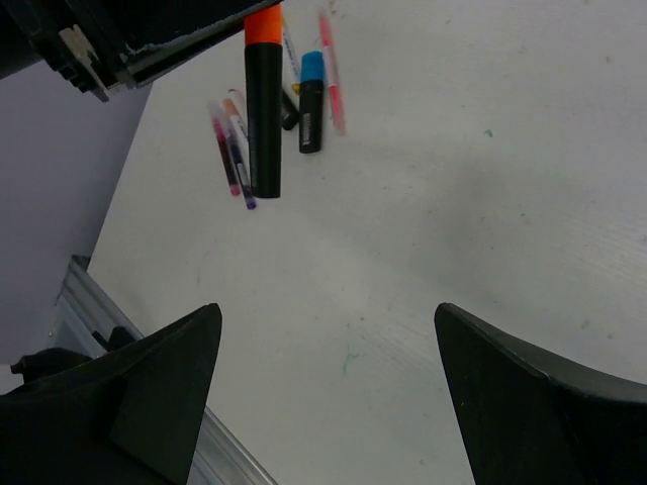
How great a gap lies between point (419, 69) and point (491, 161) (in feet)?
0.37

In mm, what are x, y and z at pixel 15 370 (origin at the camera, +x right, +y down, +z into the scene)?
(-307, 118, 382)

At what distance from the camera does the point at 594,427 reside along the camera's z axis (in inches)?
2.40

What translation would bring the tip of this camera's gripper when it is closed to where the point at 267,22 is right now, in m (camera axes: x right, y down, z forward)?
(-0.028, -0.121, 0.031)

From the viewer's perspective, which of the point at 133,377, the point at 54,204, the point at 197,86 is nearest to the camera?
the point at 133,377

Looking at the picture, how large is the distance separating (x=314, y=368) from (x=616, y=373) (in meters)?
0.24

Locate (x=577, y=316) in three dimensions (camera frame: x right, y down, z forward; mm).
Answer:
(167, 46, 266)

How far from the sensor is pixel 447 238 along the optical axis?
1.060ft

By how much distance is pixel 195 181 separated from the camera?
51.4cm

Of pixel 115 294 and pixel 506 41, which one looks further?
pixel 115 294

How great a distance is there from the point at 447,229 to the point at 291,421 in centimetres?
23.5

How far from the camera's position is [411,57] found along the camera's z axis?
1.187 feet

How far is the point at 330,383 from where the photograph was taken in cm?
36.7

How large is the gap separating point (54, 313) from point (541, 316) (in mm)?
746

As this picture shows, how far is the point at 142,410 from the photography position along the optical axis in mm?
88

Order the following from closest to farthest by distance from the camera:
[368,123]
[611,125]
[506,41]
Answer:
[611,125], [506,41], [368,123]

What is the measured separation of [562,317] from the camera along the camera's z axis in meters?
0.27

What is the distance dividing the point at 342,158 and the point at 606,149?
0.710 ft

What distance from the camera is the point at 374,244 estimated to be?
35.9 centimetres

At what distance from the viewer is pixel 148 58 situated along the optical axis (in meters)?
0.15

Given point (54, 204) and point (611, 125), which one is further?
point (54, 204)

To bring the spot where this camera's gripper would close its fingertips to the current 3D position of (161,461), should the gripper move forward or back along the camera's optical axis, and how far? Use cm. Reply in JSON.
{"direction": "back", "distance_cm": 5.1}

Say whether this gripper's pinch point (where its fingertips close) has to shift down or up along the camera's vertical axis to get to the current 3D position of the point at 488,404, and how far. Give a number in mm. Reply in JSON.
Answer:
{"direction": "down", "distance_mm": 22}

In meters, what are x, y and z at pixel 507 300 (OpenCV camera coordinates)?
(0.130, 0.038, 0.292)

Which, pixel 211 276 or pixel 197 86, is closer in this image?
pixel 211 276

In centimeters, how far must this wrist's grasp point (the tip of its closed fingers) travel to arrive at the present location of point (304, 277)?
25.0

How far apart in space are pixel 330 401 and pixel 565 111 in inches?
12.03
